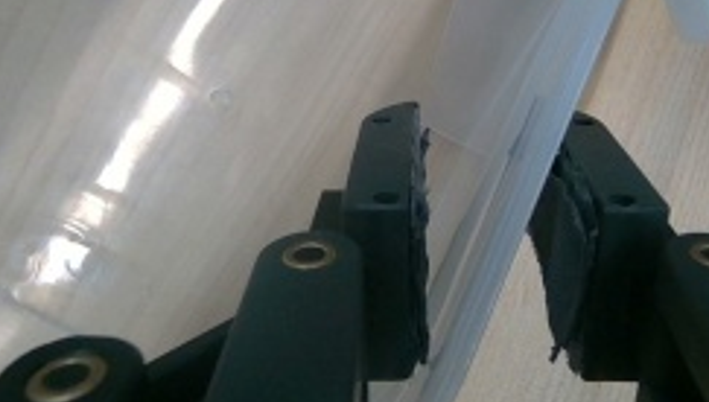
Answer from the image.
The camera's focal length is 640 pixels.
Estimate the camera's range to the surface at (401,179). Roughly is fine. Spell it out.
three inches
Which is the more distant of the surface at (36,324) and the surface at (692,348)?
the surface at (36,324)
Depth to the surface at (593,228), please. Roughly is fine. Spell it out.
three inches
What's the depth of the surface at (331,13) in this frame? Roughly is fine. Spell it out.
eight inches
